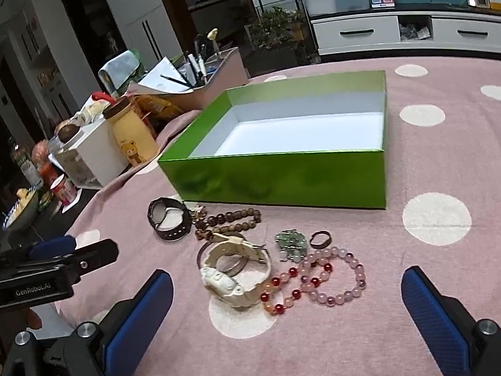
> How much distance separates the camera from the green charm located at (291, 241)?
About 26.1 cm.
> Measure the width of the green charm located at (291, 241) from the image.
About 2.6 cm.
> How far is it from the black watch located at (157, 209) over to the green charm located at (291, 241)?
About 20.4 cm.
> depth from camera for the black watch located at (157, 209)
About 34.8 cm.
